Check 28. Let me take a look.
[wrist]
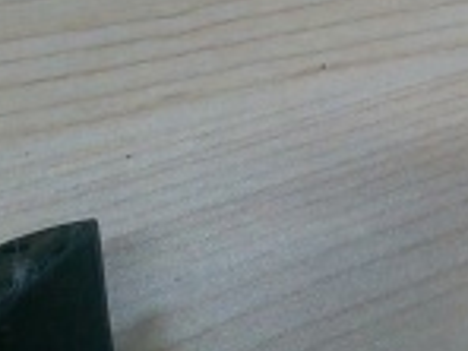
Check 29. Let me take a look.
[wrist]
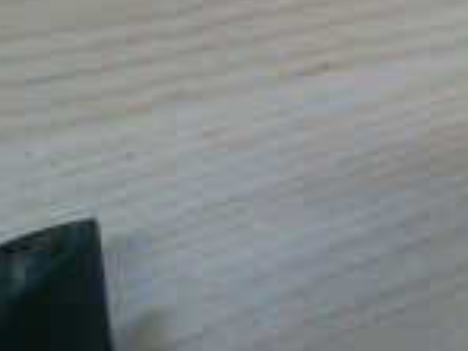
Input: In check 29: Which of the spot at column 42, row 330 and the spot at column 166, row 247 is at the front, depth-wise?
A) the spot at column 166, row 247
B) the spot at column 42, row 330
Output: B) the spot at column 42, row 330
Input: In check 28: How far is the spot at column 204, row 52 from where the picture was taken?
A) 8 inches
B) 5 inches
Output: B) 5 inches
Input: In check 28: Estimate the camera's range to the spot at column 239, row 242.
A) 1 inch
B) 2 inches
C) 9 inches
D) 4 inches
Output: D) 4 inches
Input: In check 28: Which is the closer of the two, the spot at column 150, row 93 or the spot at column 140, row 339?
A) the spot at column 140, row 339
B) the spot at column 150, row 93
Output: A) the spot at column 140, row 339
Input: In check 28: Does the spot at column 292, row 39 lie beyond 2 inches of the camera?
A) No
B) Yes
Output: B) Yes
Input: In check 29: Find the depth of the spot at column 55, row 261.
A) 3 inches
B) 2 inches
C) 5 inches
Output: A) 3 inches
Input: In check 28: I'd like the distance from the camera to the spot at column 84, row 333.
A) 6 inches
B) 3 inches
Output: B) 3 inches
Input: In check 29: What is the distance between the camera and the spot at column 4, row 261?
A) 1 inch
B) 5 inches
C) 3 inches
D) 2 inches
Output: C) 3 inches
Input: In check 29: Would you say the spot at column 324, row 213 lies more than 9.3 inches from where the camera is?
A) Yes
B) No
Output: B) No
